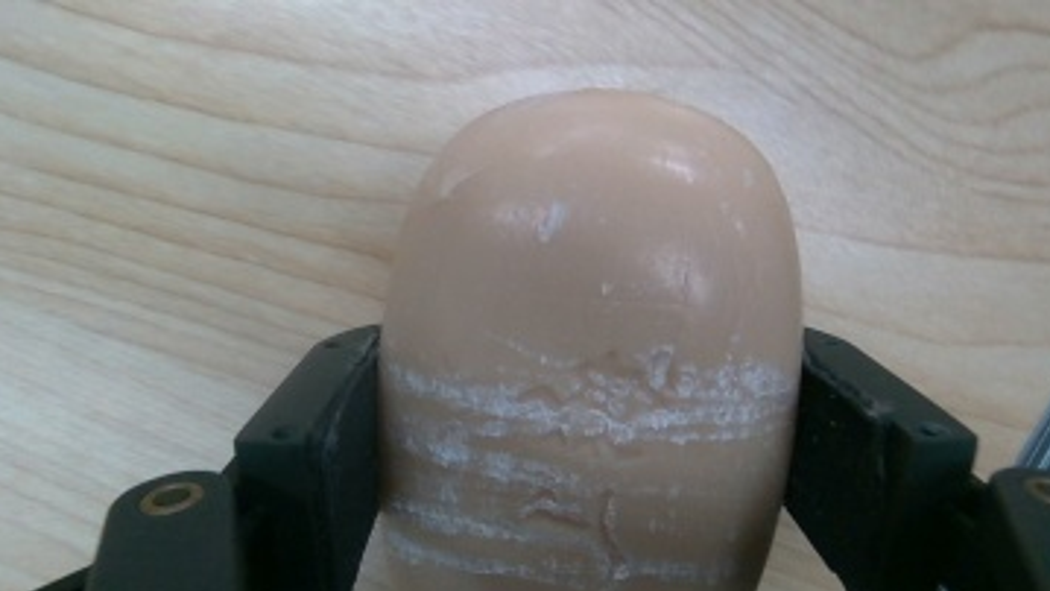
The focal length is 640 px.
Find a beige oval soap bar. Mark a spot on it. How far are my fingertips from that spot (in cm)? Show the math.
Where the fingertips would meet: pixel (589, 399), depth: about 11.2 cm
Beige oval soap bar: pixel (589, 329), depth: about 7.6 cm
Forward = object depth - fingertip depth = 7.6 - 11.2 = -3.6 cm
Right of the fingertips: about -0.3 cm
Down from the fingertips: about -1.1 cm
Straight-line distance = sqrt(forward^2 + right^2 + down^2) = sqrt((-3.6)^2 + (-0.3)^2 + (-1.1)^2) = 3.8 cm
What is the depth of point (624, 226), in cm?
7.5
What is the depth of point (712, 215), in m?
0.076
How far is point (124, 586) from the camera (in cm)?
5.6
